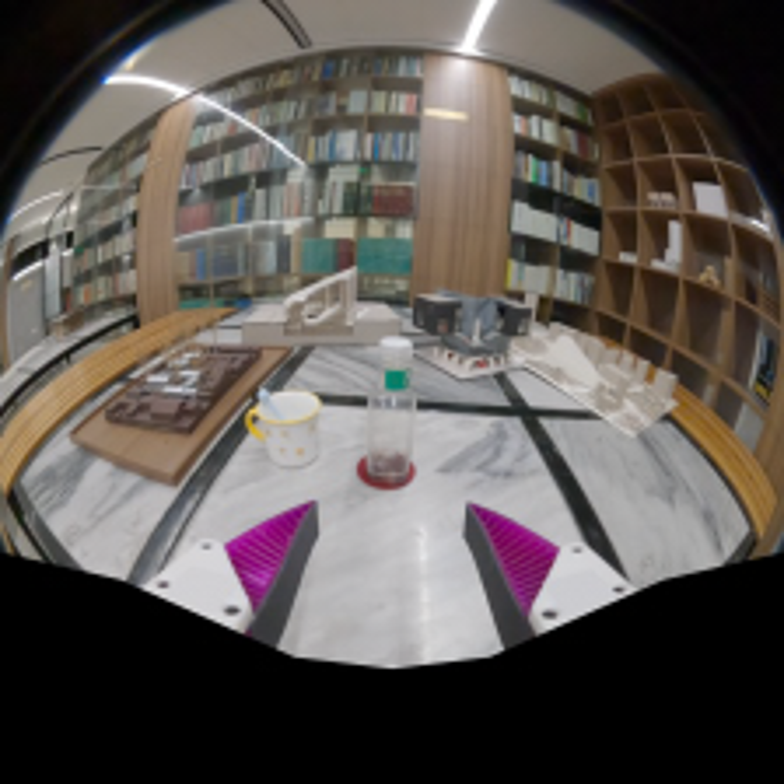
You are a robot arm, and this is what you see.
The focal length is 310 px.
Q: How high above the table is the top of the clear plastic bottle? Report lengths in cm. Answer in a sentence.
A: Measured up from the table, the highest point of the clear plastic bottle is at 21 cm.
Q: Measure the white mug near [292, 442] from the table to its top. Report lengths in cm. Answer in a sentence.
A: As it sits, the white mug near [292, 442] is 9 cm tall.
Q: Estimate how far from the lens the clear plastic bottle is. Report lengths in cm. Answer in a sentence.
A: The clear plastic bottle is at a depth of 38 cm.
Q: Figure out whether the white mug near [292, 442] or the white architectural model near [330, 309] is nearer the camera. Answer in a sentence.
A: Between the white mug near [292, 442] and the white architectural model near [330, 309], the nearer to the camera turns out to be the white mug.
